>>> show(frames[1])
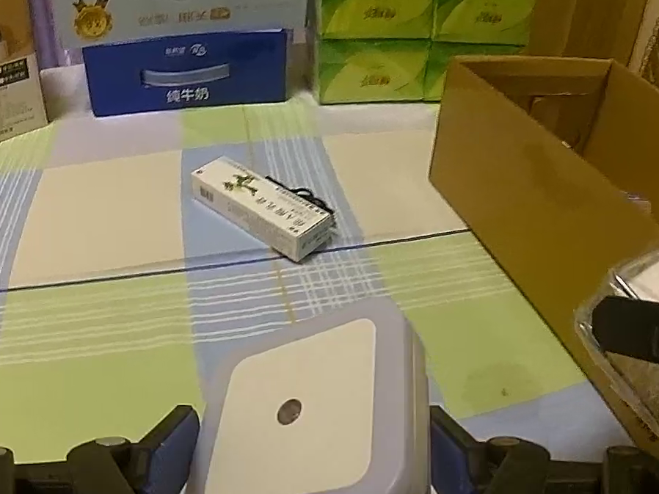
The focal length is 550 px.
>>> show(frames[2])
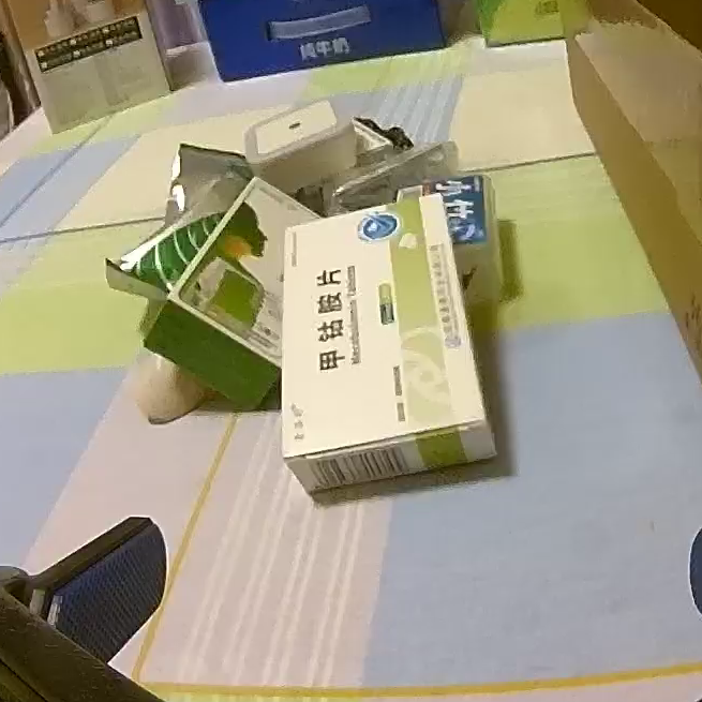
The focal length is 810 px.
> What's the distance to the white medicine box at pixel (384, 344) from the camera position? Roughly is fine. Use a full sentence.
The depth at the white medicine box at pixel (384, 344) is 29 centimetres.
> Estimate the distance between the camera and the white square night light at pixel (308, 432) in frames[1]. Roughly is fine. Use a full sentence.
The white square night light at pixel (308, 432) in frames[1] is at a depth of 12 centimetres.
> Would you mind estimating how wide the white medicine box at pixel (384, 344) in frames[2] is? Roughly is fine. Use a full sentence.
A grasp on the white medicine box at pixel (384, 344) in frames[2] requires a jaw opening of about 7 centimetres.
